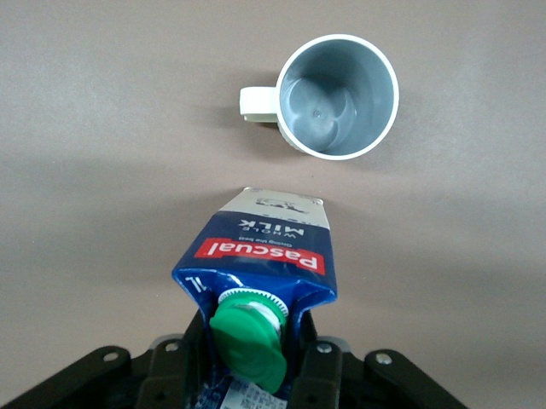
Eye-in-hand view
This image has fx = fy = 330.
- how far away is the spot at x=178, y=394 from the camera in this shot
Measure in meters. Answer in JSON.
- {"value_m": 0.085}
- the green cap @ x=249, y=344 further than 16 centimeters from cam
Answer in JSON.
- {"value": false}
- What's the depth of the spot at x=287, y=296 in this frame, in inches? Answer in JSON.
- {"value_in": 4.8}
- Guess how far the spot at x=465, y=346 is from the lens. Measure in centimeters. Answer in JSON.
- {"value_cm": 35.4}
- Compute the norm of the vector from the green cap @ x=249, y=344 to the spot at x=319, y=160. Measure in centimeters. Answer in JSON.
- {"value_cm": 22.8}
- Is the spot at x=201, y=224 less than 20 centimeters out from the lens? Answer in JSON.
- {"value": false}
